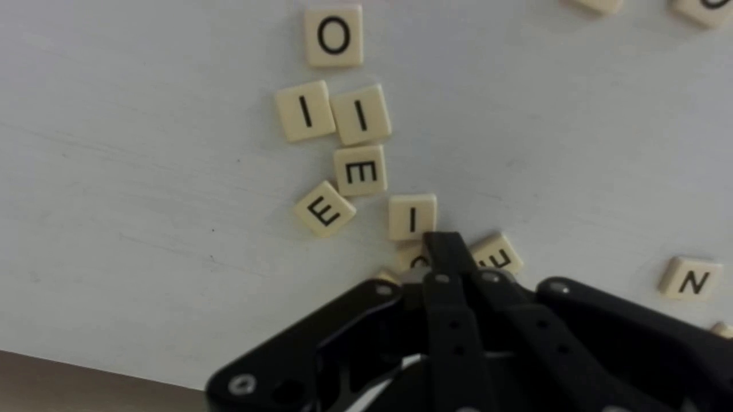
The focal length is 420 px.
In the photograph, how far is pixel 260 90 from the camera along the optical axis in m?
0.148

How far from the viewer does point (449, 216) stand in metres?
0.168

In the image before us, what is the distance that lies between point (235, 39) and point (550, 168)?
0.122m

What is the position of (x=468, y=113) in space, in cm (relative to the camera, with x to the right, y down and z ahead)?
(3.5, -3.4, 15.1)

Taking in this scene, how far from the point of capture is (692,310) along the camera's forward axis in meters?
0.188

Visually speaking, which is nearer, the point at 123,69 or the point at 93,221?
the point at 123,69

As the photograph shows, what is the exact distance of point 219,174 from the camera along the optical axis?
6.36 inches

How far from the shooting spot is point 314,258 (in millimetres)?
178

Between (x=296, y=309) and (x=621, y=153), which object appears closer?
(x=621, y=153)

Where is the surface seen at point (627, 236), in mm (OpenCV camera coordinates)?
(106, 11, 172)

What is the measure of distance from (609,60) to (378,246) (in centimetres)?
10.7

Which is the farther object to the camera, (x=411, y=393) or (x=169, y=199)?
(x=169, y=199)

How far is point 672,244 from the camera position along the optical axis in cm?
17.4

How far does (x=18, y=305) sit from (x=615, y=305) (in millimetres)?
238

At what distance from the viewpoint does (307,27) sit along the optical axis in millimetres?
135

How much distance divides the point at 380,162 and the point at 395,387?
0.283 ft

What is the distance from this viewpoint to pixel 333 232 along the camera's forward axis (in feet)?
0.555

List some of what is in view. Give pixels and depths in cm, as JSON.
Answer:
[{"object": "partly hidden tile", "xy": [409, 255], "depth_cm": 17.3}]
